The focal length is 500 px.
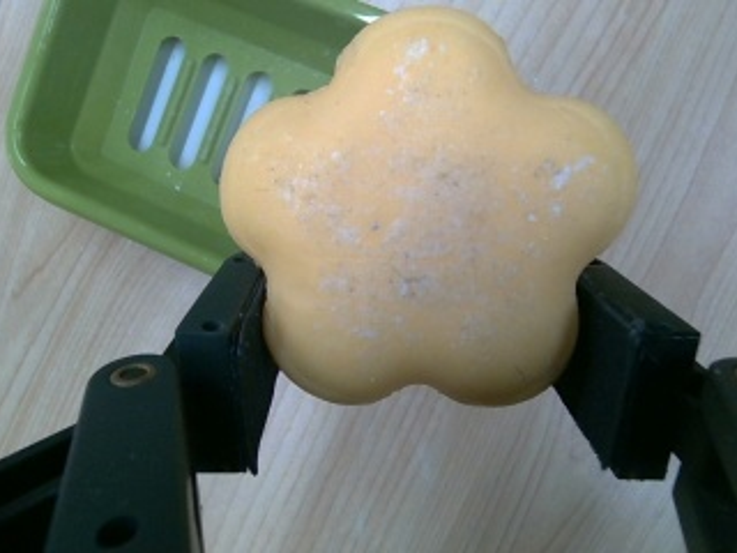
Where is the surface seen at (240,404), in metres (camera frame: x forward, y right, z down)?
(0.069, -0.018, 0.018)

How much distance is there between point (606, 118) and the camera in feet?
0.219

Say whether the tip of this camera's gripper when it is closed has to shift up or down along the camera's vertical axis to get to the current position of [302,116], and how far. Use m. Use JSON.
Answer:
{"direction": "up", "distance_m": 0.023}

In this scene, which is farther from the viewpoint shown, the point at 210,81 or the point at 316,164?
the point at 210,81

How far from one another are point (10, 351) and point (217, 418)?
18.3 centimetres

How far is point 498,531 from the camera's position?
7.43 inches

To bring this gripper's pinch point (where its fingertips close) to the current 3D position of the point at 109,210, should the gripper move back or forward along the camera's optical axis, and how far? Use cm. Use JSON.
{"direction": "forward", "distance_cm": 4.3}

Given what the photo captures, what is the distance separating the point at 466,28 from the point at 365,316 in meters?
0.039

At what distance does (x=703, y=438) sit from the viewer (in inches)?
2.45

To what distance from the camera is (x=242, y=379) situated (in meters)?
0.069

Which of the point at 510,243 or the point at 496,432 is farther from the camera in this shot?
the point at 496,432

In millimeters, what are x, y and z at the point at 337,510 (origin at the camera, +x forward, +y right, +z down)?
(194, -12, 91)

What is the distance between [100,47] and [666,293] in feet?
0.701

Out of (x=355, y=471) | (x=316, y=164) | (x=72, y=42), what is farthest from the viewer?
(x=355, y=471)

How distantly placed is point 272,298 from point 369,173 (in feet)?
0.075

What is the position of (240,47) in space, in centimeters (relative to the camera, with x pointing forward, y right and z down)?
(16.8, -4.3, -7.8)

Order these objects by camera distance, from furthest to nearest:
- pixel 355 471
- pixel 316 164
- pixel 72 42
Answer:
pixel 355 471 → pixel 72 42 → pixel 316 164

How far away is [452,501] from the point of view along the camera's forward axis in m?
0.189

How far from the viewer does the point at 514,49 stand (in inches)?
6.86

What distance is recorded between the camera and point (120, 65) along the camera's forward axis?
17.4cm

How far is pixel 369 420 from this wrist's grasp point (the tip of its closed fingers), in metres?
0.095

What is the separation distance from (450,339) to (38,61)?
16.2 cm

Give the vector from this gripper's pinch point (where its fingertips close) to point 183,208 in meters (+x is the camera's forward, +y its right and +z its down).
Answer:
(0.062, -0.073, -0.026)

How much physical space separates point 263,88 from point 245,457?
0.453 ft

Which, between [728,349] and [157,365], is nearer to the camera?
[157,365]

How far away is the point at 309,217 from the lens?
0.213 ft

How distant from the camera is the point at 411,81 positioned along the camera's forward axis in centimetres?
6.3
